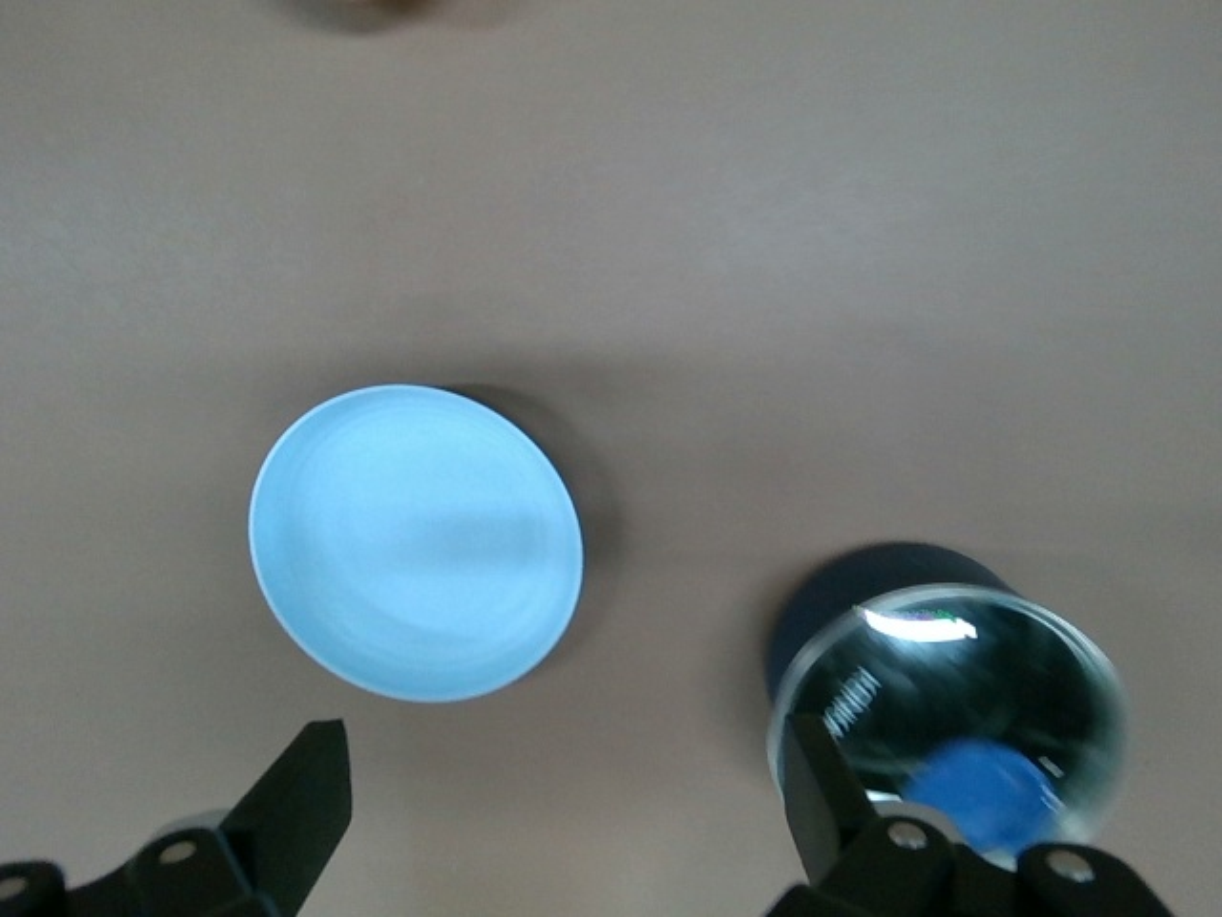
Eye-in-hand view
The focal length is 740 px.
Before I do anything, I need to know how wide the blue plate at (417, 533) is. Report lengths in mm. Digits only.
194
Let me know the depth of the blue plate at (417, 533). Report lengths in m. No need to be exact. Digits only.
0.45
